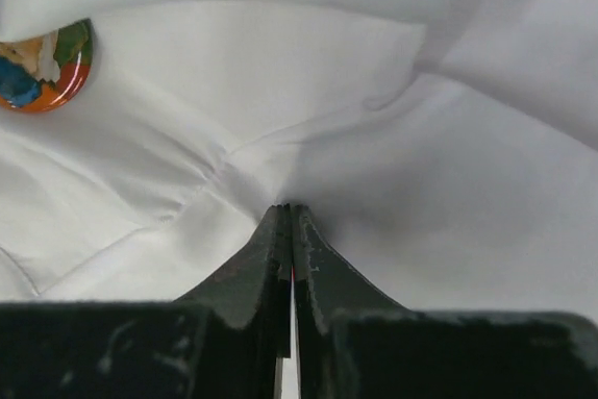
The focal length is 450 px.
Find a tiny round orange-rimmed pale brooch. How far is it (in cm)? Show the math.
Position in the image: (28, 73)
Edges: (23, 40), (32, 112)
Size in the image = √((32 − 23)² + (112 − 40)²) = 73 px
Actual size ≈ 2.2 cm
Depth = focal length × actual size ÷ size in the image = 450 × 2.2 ÷ 73 = 13.6 cm
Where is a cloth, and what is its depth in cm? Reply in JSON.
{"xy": [445, 68], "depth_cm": 12.2}
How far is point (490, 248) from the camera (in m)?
0.138
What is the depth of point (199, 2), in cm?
12.8
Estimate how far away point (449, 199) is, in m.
0.135
